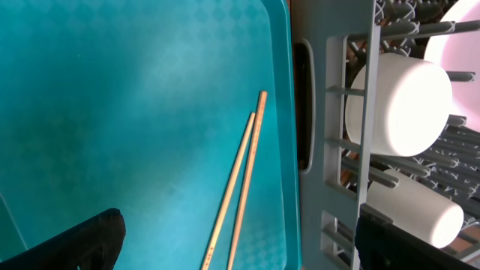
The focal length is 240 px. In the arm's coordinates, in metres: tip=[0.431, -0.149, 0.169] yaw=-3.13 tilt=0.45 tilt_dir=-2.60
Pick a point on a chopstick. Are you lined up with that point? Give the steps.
Chopstick: at (241, 154)
Spot straight below the gripper: (176, 131)
Error right in the picture ~ 0.072 m
Error up in the picture ~ -0.032 m
Picture right, in the arm's axes = (cos(yaw), sin(yaw)) = (cos(-3.13), sin(-3.13)) = (-1.000, -0.012)
Picture up, in the arm's axes = (-sin(yaw), cos(yaw)) = (0.012, -1.000)
Move = error right * picture right + error up * picture up = 0.072 * (-1.000, -0.012) + (-0.032) * (0.012, -1.000) = (-0.072, 0.031) m
New position = tip + move = (0.431, -0.149) + (-0.072, 0.031) = (0.359, -0.118) m
Length of the move = sqrt((-0.072)**2 + 0.031**2) = 0.078 m
Lined up (within 0.02 m)? 0.078 >= 0.02, so no
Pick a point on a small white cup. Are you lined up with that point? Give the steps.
Small white cup: at (414, 85)
Spot straight below the gripper: (176, 131)
Error right in the picture ~ 0.210 m
Error up in the picture ~ 0.048 m
Picture right, in the arm's axes = (cos(yaw), sin(yaw)) = (cos(-3.13), sin(-3.13)) = (-1.000, -0.012)
Picture up, in the arm's axes = (-sin(yaw), cos(yaw)) = (0.012, -1.000)
Move = error right * picture right + error up * picture up = 0.210 * (-1.000, -0.012) + 0.048 * (0.012, -1.000) = (-0.209, -0.051) m
New position = tip + move = (0.431, -0.149) + (-0.209, -0.051) = (0.222, -0.200) m
Length of the move = sqrt((-0.209)**2 + (-0.051)**2) = 0.215 m
Lined up (within 0.02 m)? 0.215 >= 0.02, so no
